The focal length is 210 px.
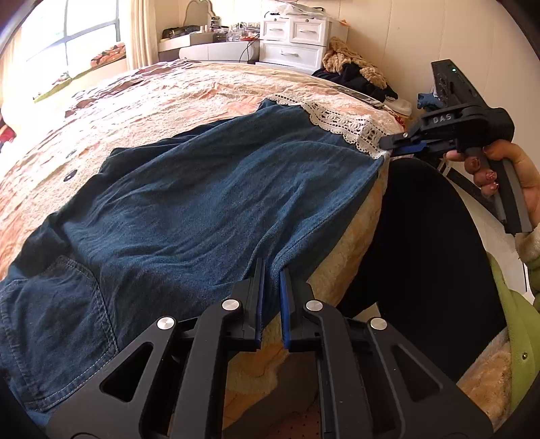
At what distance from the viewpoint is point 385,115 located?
0.373 metres

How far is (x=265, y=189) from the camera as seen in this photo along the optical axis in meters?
0.162

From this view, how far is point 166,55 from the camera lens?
1.841 meters

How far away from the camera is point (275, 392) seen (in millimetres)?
117

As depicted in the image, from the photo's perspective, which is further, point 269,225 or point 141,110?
point 141,110

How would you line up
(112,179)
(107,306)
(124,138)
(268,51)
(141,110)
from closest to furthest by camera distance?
(107,306) → (112,179) → (124,138) → (141,110) → (268,51)

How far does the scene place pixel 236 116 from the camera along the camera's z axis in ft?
1.001

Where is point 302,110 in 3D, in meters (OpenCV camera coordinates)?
(0.041, -0.133, 0.240)

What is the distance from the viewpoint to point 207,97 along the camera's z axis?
0.378m

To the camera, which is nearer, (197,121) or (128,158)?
(128,158)

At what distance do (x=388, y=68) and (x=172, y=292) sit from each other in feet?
5.459

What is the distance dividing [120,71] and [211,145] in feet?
9.721

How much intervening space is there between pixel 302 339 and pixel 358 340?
0.070ft

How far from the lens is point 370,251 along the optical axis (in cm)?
24.7

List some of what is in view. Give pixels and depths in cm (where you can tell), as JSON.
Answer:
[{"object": "lace hem", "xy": [341, 125]}, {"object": "back pocket", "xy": [57, 301]}, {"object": "bed", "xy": [209, 91], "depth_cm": 38.8}, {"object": "pants", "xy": [189, 203], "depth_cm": 15.0}]

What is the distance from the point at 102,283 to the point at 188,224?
0.243 feet

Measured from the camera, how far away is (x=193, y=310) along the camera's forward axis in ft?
0.311

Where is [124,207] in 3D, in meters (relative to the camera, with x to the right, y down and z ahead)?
(-0.113, -0.006, 0.133)
